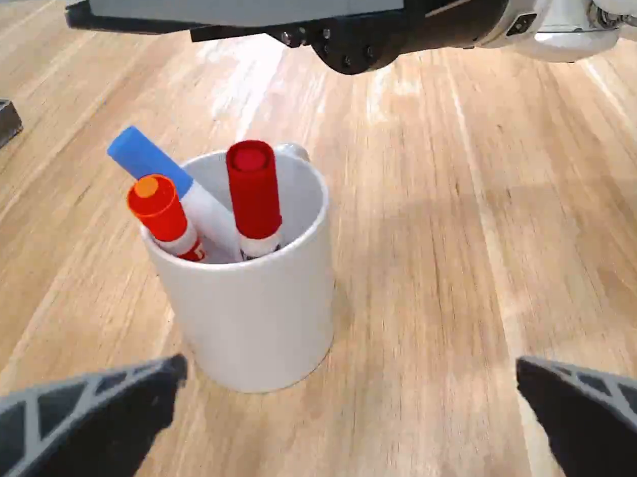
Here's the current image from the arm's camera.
A vertical partition drawn in the image halfway between the mug and the blue-capped marker at (153, 163) splits the picture in two. Which part holds the mug: left or right?
Right
If I poke the right side of the blue-capped marker at (153, 163), as seen in the image, does it move closer to the mug?
No
